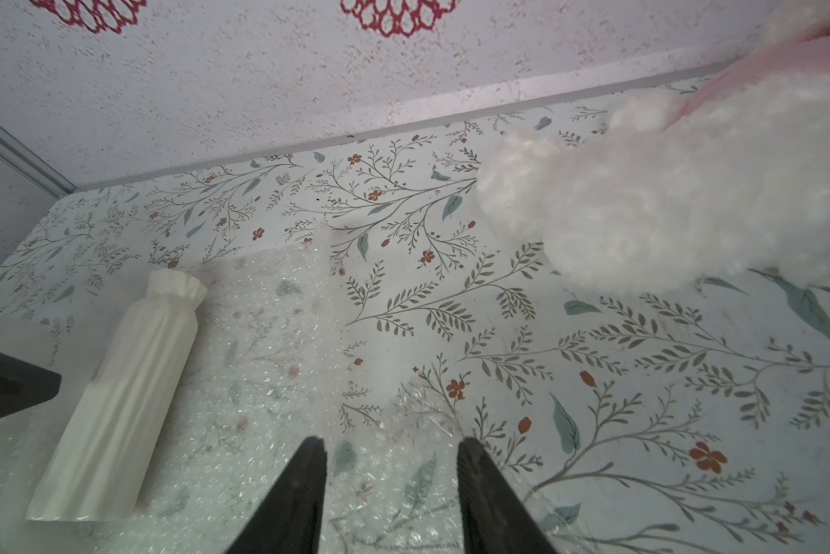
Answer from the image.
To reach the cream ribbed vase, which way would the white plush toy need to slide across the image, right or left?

left

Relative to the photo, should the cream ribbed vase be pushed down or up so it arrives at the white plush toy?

up

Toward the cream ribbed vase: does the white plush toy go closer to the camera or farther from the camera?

farther

